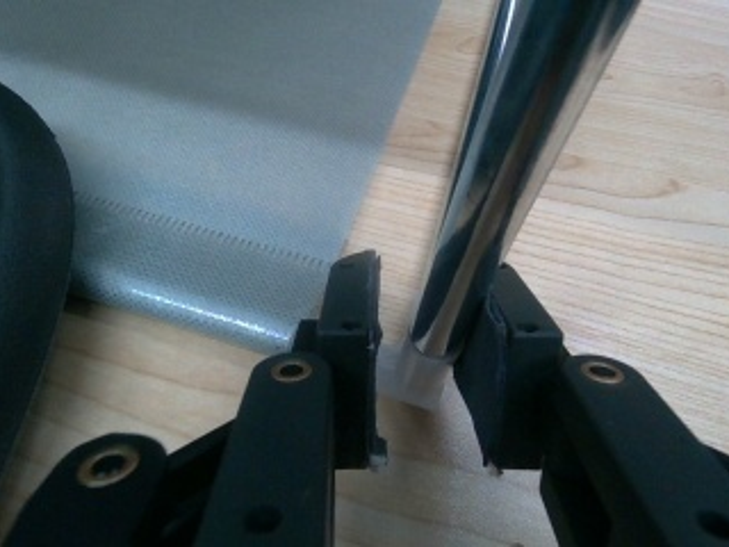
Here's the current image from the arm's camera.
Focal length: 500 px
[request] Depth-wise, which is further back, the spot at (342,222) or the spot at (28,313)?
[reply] The spot at (342,222)
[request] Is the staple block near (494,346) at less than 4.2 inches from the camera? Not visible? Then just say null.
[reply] null
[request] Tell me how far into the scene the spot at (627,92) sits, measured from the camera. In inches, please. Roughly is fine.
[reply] 8 inches
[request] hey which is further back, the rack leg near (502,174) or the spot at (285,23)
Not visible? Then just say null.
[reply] The spot at (285,23)
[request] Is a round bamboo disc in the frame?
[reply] No
